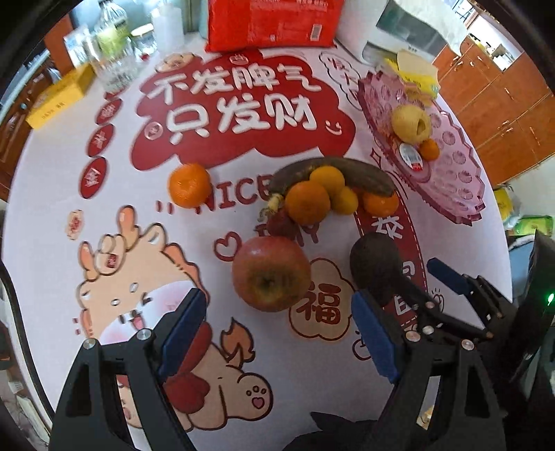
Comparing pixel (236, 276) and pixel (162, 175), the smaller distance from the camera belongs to pixel (236, 276).
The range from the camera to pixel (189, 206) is 196mm.
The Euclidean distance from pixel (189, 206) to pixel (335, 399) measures 268mm.
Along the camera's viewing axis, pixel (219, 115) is 249mm out.
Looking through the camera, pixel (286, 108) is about 268mm away.
